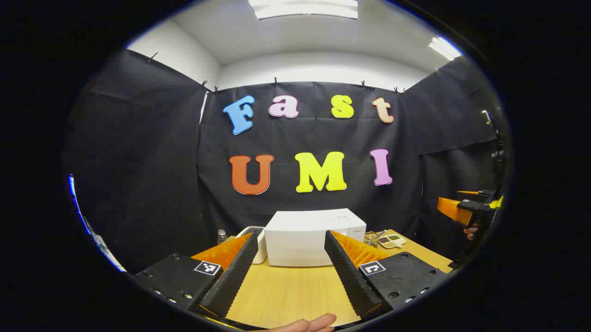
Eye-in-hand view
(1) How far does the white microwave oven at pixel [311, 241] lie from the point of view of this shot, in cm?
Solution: about 47.0 cm
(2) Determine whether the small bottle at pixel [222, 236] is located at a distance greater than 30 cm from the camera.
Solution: yes
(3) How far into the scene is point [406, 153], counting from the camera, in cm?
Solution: about 88.5 cm
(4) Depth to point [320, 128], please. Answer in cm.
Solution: about 96.1 cm
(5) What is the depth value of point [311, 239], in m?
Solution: about 0.470 m
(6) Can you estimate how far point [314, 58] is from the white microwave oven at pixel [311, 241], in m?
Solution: about 1.948 m
